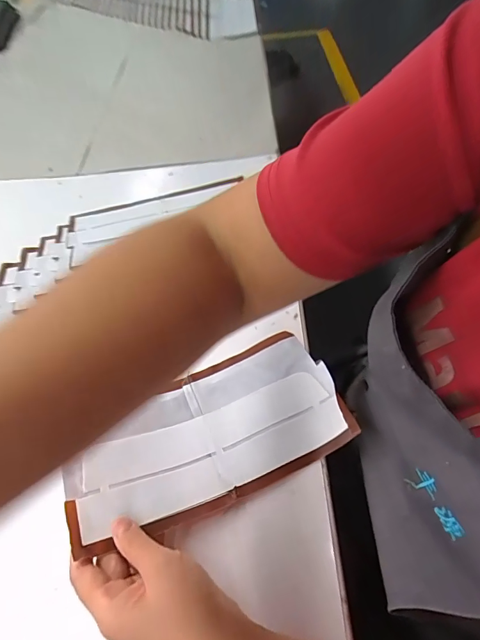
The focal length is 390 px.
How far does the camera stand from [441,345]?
211 mm

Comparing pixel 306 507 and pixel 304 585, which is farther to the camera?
pixel 306 507

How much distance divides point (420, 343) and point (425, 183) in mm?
88

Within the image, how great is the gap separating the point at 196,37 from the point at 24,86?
18.37 inches

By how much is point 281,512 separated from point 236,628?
3.60 inches

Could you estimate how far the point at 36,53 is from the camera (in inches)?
37.99

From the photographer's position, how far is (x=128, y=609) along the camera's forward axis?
0.763 ft

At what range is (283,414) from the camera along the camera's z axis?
1.163 feet

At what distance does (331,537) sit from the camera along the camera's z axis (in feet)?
0.98

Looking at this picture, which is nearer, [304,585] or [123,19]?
[304,585]

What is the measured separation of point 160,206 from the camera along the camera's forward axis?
548 mm

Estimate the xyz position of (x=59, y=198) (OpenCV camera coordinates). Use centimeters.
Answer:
(-27.2, -18.4, 58.7)

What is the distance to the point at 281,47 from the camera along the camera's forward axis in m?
2.13

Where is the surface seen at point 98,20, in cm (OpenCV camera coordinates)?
(-39.4, -83.5, 108.5)

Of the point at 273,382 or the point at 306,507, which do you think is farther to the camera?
the point at 273,382

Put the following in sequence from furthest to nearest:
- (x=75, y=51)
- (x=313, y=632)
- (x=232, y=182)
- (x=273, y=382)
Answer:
1. (x=75, y=51)
2. (x=232, y=182)
3. (x=273, y=382)
4. (x=313, y=632)

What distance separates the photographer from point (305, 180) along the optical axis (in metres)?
0.20

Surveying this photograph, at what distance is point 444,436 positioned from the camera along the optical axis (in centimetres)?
20.3

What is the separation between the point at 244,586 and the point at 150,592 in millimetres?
75

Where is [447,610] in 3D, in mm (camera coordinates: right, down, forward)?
(108, 152, 204)

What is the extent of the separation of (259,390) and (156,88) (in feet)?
2.41

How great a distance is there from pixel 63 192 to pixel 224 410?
0.44 m

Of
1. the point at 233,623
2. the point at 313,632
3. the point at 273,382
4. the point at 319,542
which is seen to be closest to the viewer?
the point at 233,623
